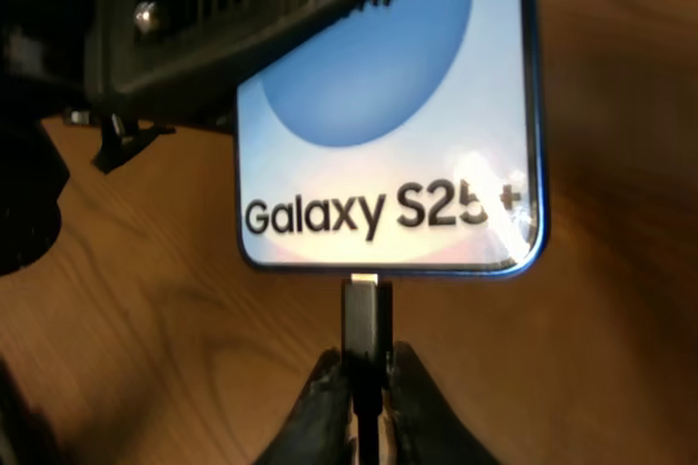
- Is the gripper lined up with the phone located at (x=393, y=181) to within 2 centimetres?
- no
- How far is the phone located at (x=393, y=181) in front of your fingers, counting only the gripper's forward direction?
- 1.3 centimetres
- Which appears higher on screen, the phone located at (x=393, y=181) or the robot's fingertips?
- the phone located at (x=393, y=181)
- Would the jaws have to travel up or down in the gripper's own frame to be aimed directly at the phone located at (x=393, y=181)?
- up
